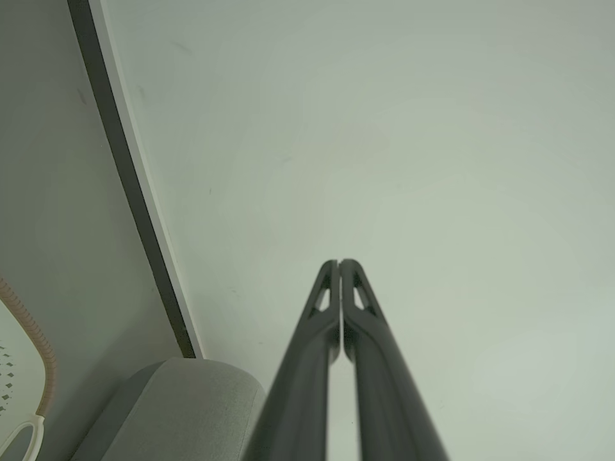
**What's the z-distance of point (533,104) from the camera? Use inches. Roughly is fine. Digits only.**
22

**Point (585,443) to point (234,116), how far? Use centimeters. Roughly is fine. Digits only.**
158

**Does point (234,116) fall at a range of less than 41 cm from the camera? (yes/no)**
no

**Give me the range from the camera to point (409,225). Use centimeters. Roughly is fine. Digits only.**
70

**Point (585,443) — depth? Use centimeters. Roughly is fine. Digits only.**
99

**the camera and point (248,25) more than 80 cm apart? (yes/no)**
no

